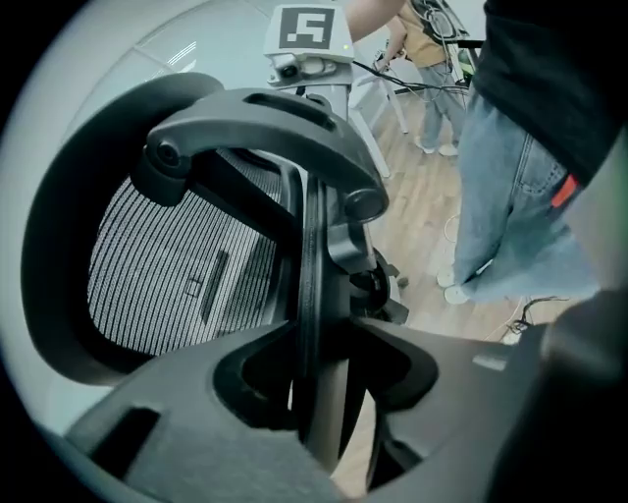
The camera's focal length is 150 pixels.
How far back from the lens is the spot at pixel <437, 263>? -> The camera is 77.7 cm from the spot at pixel <437, 263>.
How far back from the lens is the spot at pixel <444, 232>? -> The camera is 80.2 cm from the spot at pixel <444, 232>.
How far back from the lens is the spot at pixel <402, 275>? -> The camera is 89.5 cm from the spot at pixel <402, 275>.
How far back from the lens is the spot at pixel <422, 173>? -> The camera is 102.6 cm from the spot at pixel <422, 173>.
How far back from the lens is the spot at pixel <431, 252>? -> The camera is 82.1 cm from the spot at pixel <431, 252>.
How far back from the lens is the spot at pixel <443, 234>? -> The camera is 80.3 cm from the spot at pixel <443, 234>.
